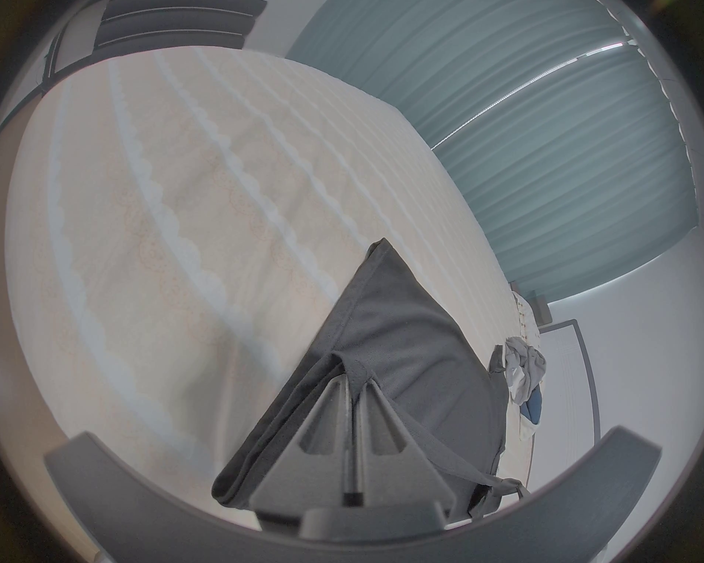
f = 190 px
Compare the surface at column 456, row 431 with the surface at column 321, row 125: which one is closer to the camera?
surface at column 456, row 431
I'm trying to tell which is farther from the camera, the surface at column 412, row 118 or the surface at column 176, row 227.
surface at column 412, row 118
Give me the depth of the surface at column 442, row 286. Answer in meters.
0.322
